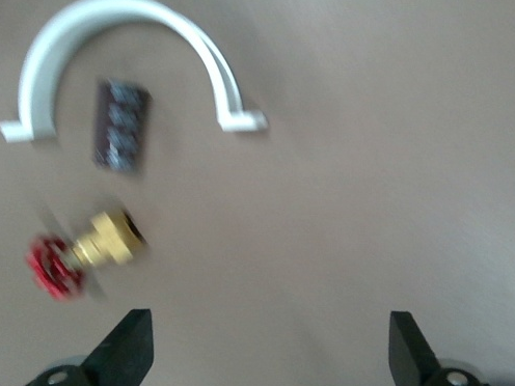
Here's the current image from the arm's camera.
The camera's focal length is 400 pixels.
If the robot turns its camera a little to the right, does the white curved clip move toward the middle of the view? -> no
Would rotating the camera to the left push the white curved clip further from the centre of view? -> no
